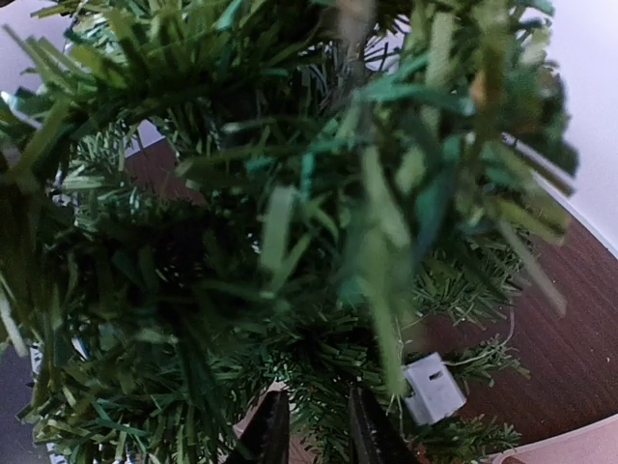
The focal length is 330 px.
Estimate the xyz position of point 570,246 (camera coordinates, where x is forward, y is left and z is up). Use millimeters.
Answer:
(384, -383, -24)

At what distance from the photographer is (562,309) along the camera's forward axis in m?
0.331

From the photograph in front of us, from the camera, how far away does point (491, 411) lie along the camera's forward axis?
27.7cm

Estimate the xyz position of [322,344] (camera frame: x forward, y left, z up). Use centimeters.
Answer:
(14.5, -0.4, -5.3)

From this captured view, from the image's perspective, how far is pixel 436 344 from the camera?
331mm

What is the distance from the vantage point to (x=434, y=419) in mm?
108

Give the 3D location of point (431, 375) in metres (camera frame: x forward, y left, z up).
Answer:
(0.125, -0.050, -0.062)

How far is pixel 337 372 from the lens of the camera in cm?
14.2

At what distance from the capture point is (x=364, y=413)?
0.078 m

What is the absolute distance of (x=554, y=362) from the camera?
294 millimetres

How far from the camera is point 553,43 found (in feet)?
1.125

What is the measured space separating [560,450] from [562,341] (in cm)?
13.5

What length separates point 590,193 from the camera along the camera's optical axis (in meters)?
0.406

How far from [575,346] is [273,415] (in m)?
0.415
